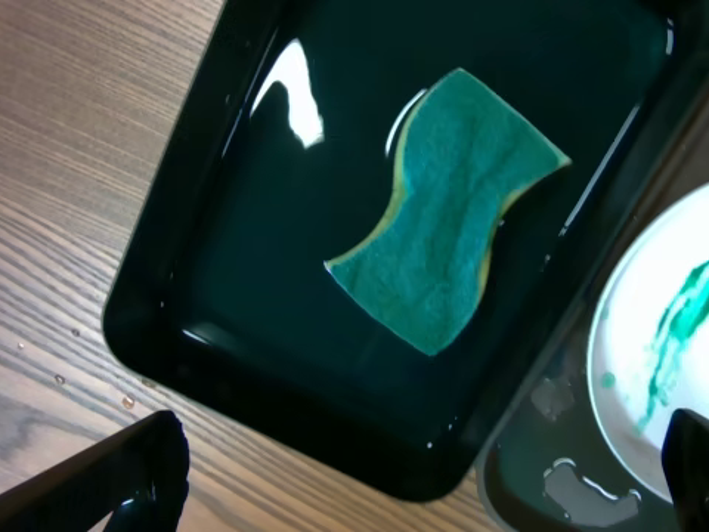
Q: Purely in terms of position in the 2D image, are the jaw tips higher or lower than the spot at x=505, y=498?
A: Higher.
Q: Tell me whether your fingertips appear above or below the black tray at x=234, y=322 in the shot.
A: Below.
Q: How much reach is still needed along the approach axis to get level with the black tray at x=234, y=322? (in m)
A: 0.148 m.
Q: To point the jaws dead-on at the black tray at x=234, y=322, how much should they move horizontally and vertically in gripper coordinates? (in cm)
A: 10.3 cm left / 6.9 cm down.
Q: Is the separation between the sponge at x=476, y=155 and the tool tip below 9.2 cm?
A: Nope.
